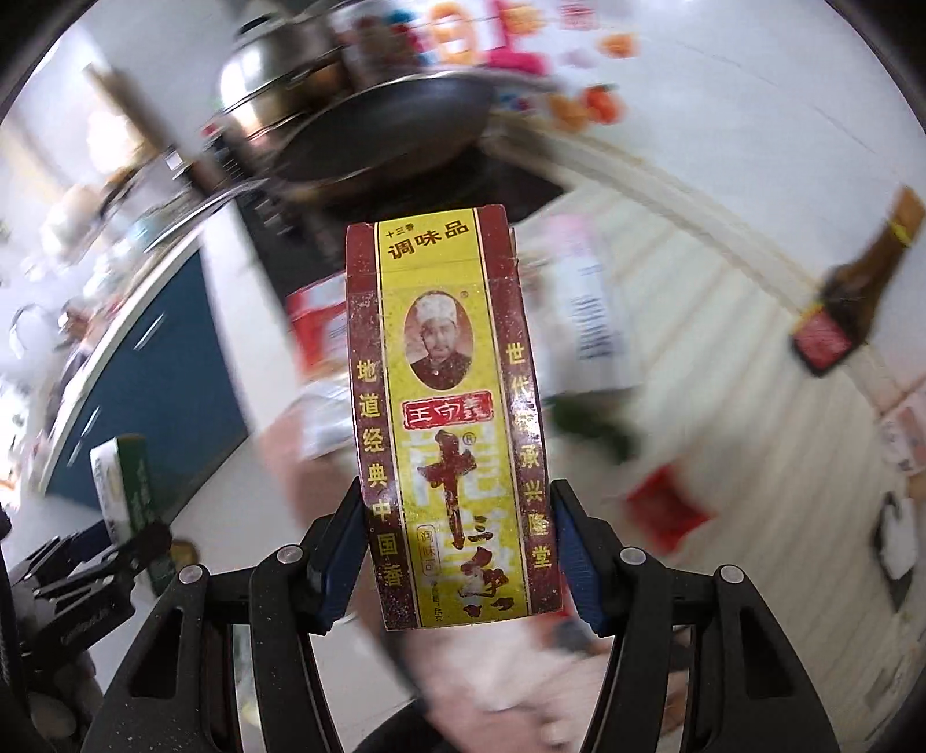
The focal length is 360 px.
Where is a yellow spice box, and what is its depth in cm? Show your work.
Position in the image: (452, 417)
Edge pixels: (355, 429), (538, 407)
Apparent span = √((538 − 355)² + (429 − 407)²) = 184 px
Real span ≈ 5.3 cm
Depth = focal length × real span ÷ apparent span = 360 × 5.3 ÷ 184 = 10.4 cm
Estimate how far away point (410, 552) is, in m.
0.10
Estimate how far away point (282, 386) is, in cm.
35.3
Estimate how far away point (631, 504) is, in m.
0.24
